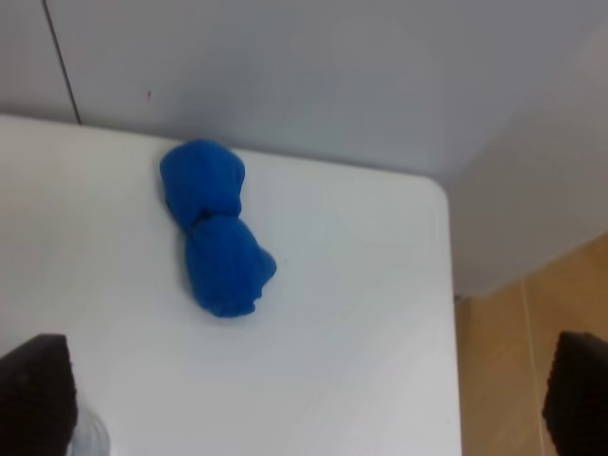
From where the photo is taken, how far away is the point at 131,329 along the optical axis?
1.614 ft

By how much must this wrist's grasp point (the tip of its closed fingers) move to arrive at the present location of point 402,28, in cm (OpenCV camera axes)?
(6.6, -17.2, 29.4)

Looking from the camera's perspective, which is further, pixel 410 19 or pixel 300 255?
pixel 300 255

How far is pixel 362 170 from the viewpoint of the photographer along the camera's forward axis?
600 mm

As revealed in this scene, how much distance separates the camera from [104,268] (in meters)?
0.51

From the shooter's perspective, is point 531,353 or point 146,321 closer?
point 146,321

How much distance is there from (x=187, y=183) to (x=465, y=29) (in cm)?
24.9

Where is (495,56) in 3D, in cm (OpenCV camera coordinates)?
(14.2, -12.9, 43.8)

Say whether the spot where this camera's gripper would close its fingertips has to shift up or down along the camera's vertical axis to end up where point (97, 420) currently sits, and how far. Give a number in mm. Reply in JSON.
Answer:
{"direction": "down", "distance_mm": 119}

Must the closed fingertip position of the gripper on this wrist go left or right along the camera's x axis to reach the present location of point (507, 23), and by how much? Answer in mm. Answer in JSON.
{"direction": "right", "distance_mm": 137}

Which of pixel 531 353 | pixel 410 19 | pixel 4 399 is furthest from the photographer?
pixel 531 353

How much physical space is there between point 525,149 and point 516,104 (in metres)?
0.16

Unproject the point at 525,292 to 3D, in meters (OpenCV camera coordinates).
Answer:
(0.544, 0.157, 1.444)

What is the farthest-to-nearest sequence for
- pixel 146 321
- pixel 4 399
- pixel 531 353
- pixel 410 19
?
pixel 531 353 > pixel 146 321 > pixel 410 19 > pixel 4 399

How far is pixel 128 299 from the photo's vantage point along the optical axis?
0.50 metres

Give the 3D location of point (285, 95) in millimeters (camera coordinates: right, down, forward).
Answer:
(-18, -115, 500)

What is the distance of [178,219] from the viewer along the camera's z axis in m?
0.52

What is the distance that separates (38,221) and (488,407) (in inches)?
43.70

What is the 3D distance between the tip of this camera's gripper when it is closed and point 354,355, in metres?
0.41

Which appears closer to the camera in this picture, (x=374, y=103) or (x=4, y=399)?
(x=4, y=399)

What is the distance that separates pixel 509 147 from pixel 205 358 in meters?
0.40

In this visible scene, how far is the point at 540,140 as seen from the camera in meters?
0.62

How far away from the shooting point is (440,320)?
55.2 cm

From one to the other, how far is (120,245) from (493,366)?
1.08 m

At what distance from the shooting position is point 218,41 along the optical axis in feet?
1.44

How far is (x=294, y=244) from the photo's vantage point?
552 millimetres

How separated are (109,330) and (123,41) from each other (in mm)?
233
